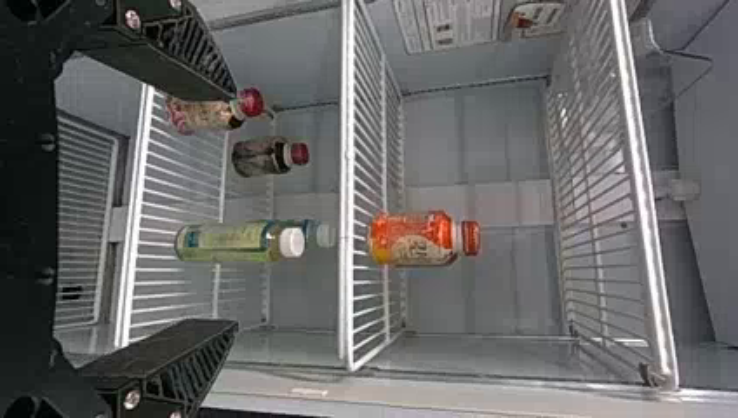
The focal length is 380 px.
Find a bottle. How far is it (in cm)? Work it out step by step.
Pixel: (416, 239)
Edge pixels: (369, 238), (479, 238)
Size in the image = 479 - 369 = 110 px
Real size ≈ 13.0 cm
Depth = focal length × real size / size in the image = 380 × 13.0 / 110 = 44.9 cm
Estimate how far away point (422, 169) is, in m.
0.76
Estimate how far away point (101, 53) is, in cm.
12.0
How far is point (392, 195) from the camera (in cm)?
67.9
